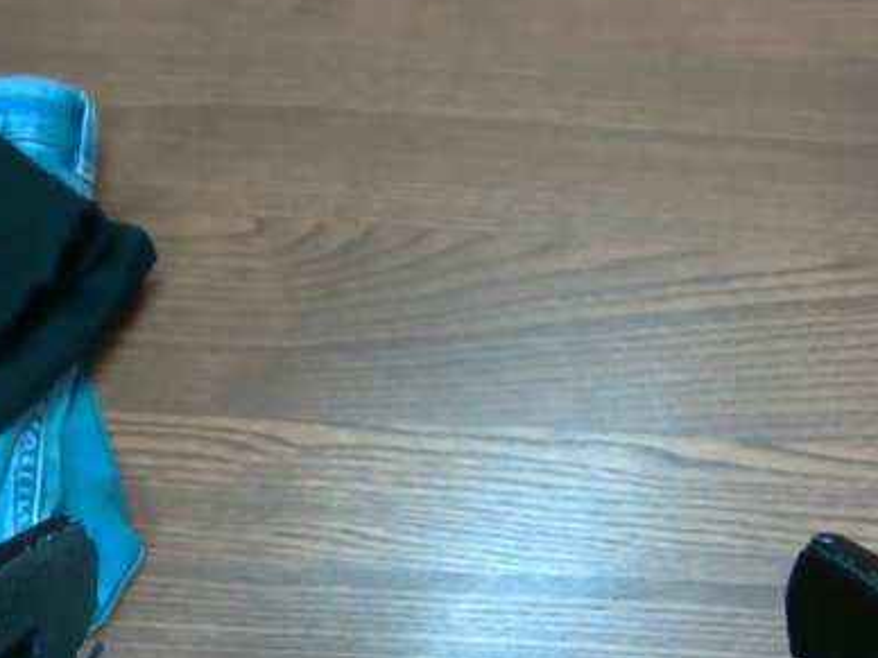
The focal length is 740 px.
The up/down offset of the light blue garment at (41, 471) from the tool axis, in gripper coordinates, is 13.8 cm down.
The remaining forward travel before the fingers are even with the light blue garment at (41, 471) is 18.6 cm.
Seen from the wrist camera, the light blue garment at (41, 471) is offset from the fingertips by 18.0 cm left.
